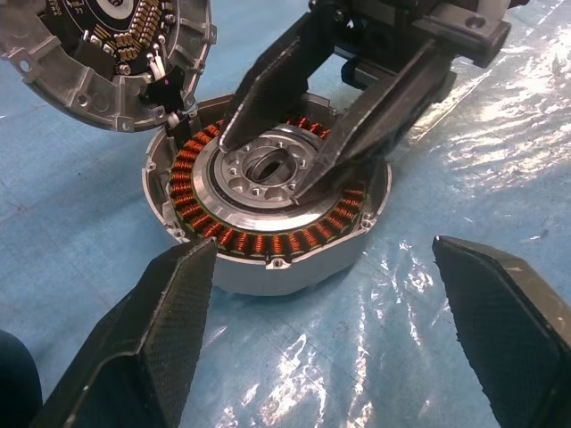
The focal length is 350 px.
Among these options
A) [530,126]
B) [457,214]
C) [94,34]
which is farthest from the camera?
[530,126]

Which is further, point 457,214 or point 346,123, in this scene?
point 457,214

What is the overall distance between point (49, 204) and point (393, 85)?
16.0cm

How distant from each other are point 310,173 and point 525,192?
0.138m

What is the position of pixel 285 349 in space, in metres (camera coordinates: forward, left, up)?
(0.131, 0.000, -0.050)

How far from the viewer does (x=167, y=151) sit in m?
0.148

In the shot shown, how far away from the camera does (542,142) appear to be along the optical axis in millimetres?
218

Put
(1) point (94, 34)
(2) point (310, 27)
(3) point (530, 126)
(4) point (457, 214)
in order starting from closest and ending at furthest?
(1) point (94, 34) → (2) point (310, 27) → (4) point (457, 214) → (3) point (530, 126)

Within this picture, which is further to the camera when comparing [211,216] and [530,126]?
[530,126]

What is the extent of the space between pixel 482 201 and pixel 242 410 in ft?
0.508

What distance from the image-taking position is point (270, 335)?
0.134 m

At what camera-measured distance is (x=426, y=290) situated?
0.493ft

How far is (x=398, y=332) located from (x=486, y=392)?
0.061 metres

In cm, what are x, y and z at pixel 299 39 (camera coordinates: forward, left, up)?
(14.6, -0.6, 7.5)

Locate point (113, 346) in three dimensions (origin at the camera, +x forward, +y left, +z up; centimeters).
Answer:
(5.8, 2.9, -2.2)

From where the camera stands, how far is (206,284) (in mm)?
92

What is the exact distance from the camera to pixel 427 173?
7.65 inches

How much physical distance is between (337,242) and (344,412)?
5.9cm

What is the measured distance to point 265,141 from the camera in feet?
0.493

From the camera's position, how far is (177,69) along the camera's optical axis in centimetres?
14.2

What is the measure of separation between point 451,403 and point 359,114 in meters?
0.108

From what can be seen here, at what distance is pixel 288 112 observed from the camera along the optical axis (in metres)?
0.161
